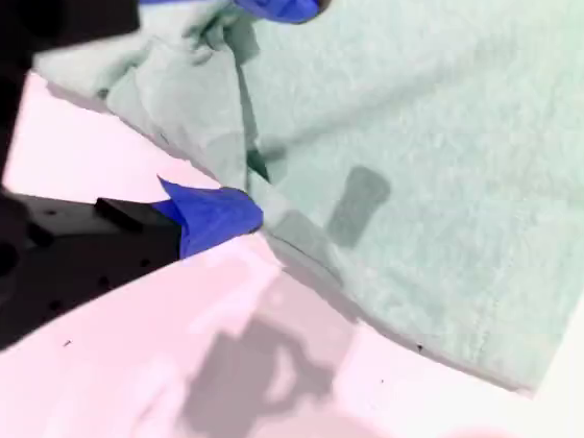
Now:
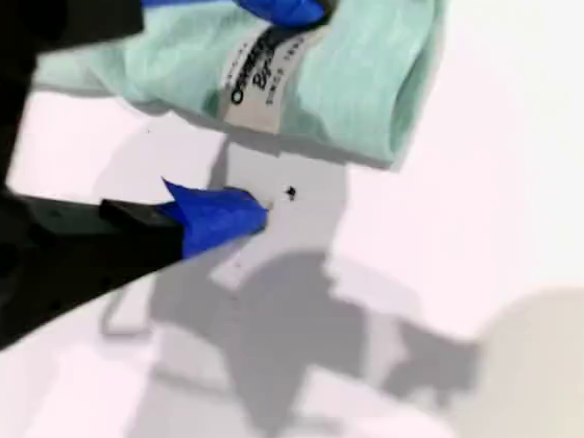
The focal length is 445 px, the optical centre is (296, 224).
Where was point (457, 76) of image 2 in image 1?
out of view
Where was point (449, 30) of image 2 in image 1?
out of view
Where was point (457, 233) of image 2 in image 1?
out of view
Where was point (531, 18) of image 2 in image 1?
out of view
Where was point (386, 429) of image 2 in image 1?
out of view
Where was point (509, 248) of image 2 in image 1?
out of view
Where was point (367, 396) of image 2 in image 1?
out of view
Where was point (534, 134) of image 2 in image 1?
out of view
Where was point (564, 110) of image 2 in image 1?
out of view
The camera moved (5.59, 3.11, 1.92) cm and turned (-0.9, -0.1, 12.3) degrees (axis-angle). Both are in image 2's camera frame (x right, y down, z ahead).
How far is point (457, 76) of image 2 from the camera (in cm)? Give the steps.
Same point in image 1: out of view, so can't triangulate
Depth by eye ≈ 8.6 cm
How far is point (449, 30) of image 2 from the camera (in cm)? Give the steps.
Same point in image 1: out of view, so can't triangulate
Depth by eye ≈ 8.8 cm
